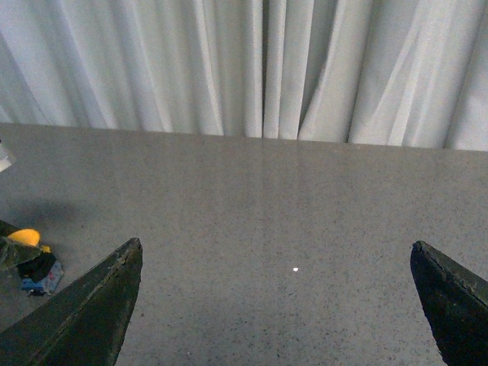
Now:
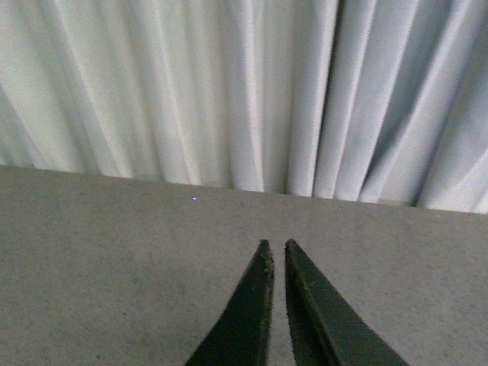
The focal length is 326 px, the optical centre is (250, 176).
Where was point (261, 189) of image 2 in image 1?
[221, 133]
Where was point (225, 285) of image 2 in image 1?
[180, 189]
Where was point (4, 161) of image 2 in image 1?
[11, 119]
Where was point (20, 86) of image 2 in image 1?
[24, 50]
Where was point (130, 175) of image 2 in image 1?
[115, 127]
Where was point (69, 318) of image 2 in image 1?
[61, 207]
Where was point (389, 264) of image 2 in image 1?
[310, 176]
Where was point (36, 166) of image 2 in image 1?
[38, 122]
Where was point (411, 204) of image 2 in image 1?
[342, 141]
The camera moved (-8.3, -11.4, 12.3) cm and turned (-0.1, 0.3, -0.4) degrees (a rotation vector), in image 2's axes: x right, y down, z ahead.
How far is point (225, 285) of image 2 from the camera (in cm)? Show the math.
Same point in image 1: (180, 189)
Lens distortion: small
Without the rotation = (180, 189) rotated by (0.1, -0.3, 0.4) degrees = (178, 188)
Disparity in y = 188 - 285 = -97 px
Pixels from centre = 188 - 176 = 12 px
Depth = (focal length · move down - pixels from centre · move ahead) / disparity = (326 · (-11.4) - 12 · 12.3) / (-97) = (-3716.4 - 147.6) / (-97) = -3864 / (-97) = 39.8 cm
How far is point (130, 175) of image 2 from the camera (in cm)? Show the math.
Same point in image 1: (115, 127)
Lens distortion: small
Without the rotation = (115, 127) rotated by (0.1, -0.3, 0.4) degrees = (113, 125)
Disparity in y = 125 - 175 = -50 px
Pixels from centre = 125 - 176 = -51 px
Depth = (focal length · move down - pixels from centre · move ahead) / disparity = (326 · (-11.4) - (-51) · 12.3) / (-50) = (-3716.4 - (-627.3)) / (-50) = -3089.1 / (-50) = 61.8 cm
